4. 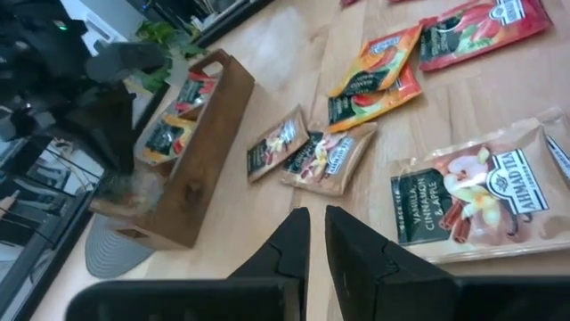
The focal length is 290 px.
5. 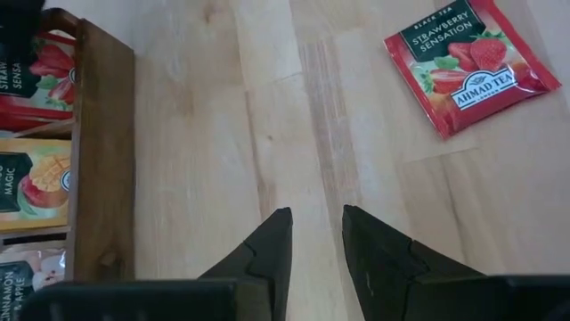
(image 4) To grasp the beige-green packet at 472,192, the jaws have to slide right.
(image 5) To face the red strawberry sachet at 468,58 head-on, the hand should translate ten centimetres to the right and six centimetres up.
